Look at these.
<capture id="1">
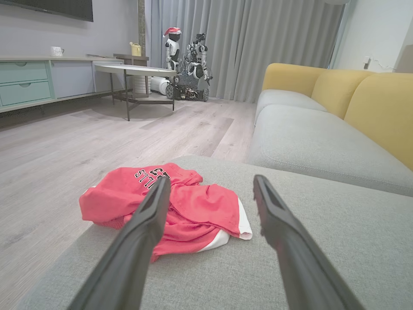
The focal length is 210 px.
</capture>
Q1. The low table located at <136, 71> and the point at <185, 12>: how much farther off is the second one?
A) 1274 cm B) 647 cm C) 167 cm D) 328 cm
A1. C

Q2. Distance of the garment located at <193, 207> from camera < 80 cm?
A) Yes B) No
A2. A

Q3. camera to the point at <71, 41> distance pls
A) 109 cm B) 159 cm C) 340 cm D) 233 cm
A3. D

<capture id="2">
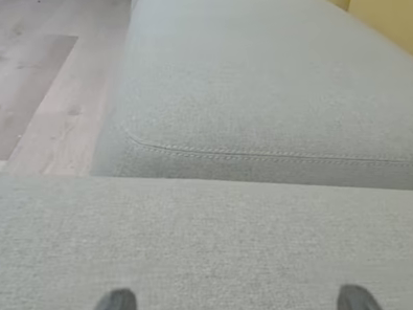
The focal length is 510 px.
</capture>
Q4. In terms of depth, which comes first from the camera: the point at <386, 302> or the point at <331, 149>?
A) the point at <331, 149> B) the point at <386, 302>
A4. B

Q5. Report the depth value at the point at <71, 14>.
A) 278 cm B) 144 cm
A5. A

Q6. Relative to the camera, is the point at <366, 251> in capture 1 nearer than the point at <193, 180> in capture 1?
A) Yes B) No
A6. A

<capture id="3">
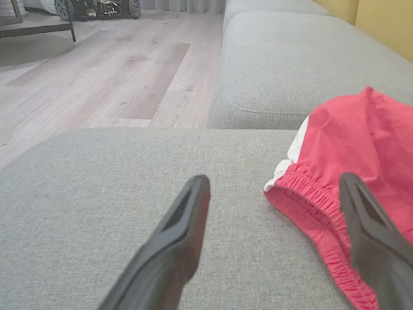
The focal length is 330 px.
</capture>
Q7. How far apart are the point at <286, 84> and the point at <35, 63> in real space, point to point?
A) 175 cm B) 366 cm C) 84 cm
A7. A

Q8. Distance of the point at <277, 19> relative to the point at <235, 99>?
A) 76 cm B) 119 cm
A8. A

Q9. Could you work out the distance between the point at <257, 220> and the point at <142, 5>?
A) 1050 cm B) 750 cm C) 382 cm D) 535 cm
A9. C

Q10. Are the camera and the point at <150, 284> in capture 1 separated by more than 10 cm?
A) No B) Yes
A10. B

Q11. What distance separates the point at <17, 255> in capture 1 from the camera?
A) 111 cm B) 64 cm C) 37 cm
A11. B

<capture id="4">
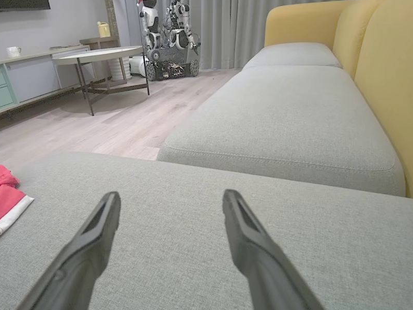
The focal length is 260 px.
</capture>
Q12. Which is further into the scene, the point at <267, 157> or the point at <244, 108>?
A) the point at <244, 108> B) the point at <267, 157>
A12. A

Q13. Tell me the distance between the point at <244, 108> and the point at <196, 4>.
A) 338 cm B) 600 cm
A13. A

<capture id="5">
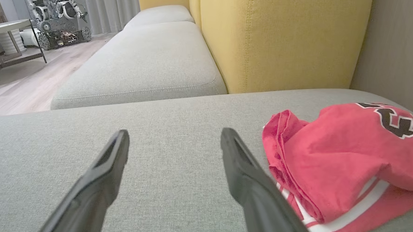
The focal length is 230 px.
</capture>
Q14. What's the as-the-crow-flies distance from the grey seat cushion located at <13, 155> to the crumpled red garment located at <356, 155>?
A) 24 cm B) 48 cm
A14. B

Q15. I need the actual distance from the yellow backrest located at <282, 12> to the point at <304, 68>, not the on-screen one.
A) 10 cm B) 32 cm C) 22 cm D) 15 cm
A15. D

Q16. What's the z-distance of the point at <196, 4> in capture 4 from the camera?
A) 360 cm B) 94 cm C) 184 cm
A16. A

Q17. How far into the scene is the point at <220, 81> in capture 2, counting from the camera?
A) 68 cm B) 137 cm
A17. A

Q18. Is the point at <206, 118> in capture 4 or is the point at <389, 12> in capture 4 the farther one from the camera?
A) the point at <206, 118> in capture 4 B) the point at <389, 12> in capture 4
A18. B

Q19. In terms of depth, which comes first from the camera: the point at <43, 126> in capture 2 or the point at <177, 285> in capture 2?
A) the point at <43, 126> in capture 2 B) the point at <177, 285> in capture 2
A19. B

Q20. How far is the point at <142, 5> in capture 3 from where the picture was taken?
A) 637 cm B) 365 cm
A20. B

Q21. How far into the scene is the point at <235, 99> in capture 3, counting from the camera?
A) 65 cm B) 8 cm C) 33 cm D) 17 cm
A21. A

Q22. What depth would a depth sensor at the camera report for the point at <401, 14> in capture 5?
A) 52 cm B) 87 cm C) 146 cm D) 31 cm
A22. A

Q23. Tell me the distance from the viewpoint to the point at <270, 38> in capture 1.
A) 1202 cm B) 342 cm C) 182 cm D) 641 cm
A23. B

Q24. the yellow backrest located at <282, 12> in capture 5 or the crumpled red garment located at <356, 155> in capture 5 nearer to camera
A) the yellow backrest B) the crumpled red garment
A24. B

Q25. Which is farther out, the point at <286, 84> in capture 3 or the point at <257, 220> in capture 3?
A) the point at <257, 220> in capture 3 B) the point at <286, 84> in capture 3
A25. B

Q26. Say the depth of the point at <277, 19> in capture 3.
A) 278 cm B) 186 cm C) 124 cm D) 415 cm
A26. C

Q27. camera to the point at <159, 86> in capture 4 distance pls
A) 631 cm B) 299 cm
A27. B

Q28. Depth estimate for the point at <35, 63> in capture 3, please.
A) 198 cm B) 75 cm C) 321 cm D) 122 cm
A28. A

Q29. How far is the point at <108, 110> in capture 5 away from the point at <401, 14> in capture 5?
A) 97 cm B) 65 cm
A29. B

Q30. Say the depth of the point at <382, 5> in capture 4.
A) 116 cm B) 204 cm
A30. A

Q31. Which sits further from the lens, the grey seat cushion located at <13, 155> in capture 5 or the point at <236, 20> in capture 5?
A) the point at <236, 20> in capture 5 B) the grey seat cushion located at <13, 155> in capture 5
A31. A

